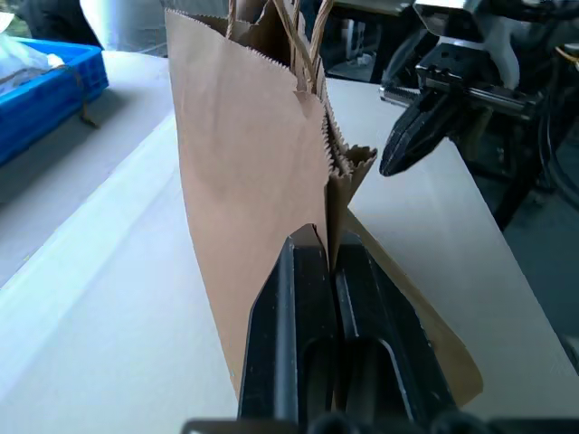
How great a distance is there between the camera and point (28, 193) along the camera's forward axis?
0.309m

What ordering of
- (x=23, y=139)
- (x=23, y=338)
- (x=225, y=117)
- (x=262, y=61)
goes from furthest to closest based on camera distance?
(x=23, y=139), (x=23, y=338), (x=225, y=117), (x=262, y=61)

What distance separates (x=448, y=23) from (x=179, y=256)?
0.824 ft

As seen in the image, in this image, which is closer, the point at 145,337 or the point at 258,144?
the point at 258,144

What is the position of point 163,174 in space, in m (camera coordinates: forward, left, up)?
(0.353, 0.124, 0.041)

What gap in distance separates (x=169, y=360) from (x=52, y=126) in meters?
0.330

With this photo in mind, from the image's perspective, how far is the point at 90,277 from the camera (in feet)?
0.807

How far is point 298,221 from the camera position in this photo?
93 mm

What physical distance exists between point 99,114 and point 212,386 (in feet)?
1.247

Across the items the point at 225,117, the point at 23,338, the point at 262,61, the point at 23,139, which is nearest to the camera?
the point at 262,61

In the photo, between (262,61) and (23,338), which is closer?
(262,61)

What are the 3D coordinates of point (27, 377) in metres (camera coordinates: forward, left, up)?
(0.190, 0.141, -0.087)

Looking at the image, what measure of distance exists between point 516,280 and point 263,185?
0.824 ft

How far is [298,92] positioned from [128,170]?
31.2 centimetres

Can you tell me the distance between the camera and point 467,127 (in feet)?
0.922

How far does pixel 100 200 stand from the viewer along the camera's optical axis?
312 millimetres

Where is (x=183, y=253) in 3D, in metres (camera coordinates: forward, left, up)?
(0.270, 0.080, -0.028)

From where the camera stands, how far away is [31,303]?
0.225 m

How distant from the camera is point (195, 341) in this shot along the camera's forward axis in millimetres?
213

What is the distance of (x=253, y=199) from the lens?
13.0cm

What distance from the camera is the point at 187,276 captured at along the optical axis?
25.3 cm

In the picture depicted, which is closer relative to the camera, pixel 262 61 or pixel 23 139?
pixel 262 61

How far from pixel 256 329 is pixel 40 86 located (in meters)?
0.430
